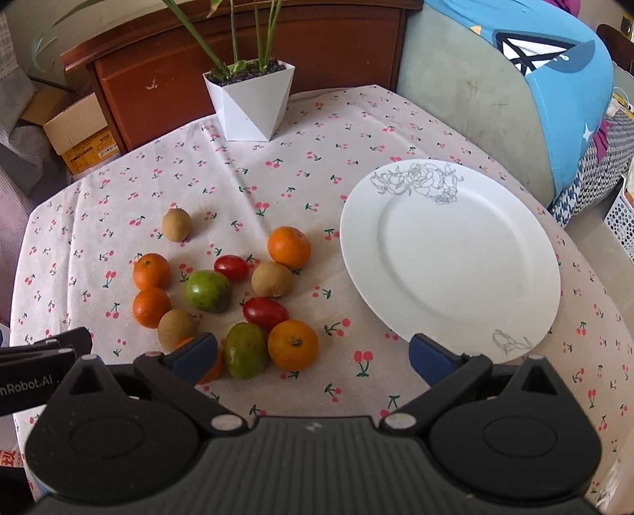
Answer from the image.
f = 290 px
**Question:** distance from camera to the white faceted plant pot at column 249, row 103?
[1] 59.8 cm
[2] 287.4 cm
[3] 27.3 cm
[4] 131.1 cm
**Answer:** [3] 27.3 cm

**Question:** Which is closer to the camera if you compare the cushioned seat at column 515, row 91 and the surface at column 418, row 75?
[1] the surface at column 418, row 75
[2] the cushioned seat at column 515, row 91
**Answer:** [2] the cushioned seat at column 515, row 91

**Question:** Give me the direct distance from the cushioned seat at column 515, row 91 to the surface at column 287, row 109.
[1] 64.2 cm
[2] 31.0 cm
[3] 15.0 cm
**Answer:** [2] 31.0 cm

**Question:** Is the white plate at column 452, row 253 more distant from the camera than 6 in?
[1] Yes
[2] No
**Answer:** [1] Yes

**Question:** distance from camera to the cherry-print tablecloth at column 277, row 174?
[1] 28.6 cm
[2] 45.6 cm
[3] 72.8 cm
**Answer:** [1] 28.6 cm

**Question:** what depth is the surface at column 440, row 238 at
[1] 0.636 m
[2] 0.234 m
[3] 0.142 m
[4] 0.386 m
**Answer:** [2] 0.234 m

